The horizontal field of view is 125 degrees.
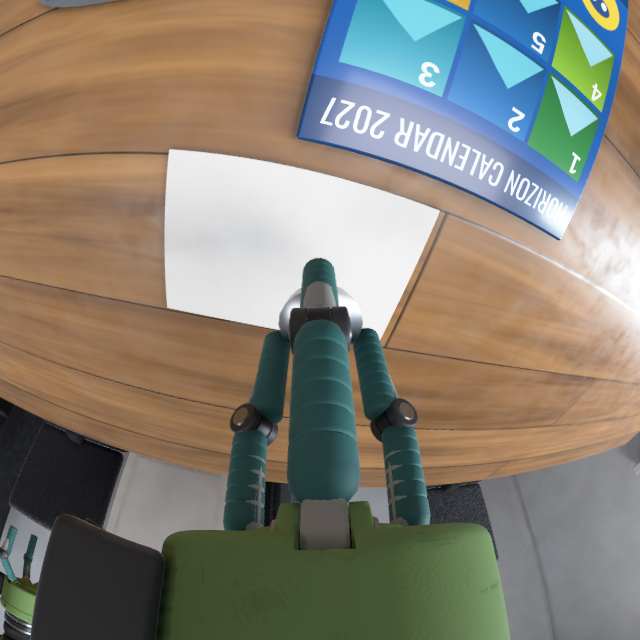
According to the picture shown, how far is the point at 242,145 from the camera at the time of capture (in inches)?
6.57

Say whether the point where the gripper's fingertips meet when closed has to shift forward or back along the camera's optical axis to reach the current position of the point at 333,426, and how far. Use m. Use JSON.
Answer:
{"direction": "back", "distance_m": 0.081}

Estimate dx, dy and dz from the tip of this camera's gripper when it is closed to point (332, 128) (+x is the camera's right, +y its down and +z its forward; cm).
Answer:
(0.7, -12.4, 2.2)

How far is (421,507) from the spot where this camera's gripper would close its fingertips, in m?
0.08

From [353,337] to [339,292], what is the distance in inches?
1.04

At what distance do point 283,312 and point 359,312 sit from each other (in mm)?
35

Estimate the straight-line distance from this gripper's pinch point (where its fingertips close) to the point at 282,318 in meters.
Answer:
0.02

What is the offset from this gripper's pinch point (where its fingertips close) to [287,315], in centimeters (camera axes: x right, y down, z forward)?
(-1.5, -0.9, 0.0)

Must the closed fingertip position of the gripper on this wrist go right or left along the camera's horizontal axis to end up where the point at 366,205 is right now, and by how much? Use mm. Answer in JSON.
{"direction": "right", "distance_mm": 32}

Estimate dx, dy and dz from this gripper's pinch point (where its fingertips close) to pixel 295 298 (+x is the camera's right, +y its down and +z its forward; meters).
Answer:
(-0.011, -0.016, -0.004)

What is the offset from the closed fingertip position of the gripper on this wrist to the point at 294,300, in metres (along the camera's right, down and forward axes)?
(-0.012, -0.015, -0.004)

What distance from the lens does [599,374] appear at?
343 mm

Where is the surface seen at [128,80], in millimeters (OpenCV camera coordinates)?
(-134, -168, 125)

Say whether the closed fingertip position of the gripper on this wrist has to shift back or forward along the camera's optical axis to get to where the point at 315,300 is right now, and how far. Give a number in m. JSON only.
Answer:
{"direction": "back", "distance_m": 0.044}

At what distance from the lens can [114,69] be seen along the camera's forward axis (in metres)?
0.12

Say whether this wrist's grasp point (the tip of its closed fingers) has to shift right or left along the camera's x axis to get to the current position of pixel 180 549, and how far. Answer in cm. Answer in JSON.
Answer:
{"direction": "left", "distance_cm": 2.5}

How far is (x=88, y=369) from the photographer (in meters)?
0.30

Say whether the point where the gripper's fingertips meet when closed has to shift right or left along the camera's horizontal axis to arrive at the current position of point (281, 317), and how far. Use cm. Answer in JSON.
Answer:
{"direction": "left", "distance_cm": 1.8}

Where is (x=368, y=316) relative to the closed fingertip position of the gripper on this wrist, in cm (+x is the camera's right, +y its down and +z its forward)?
(4.2, -1.0, 12.0)

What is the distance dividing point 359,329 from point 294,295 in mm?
36
